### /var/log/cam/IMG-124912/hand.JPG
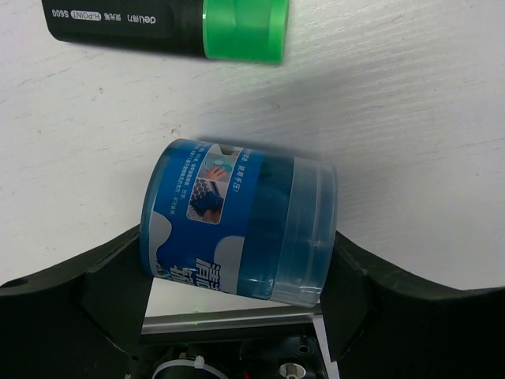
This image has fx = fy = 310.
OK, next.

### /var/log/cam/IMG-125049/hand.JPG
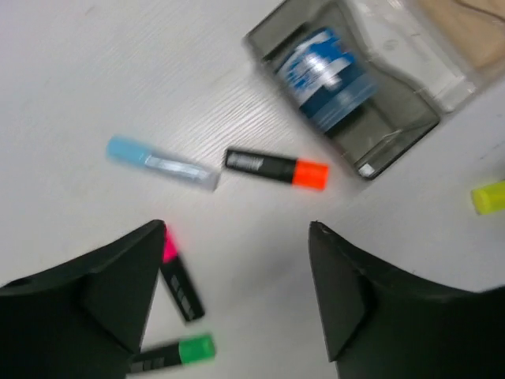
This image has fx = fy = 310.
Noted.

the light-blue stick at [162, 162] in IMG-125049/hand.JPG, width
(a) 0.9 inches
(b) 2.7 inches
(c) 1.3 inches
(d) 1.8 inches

a

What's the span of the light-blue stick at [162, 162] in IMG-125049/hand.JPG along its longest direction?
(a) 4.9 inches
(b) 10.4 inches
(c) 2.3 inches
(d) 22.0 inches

a

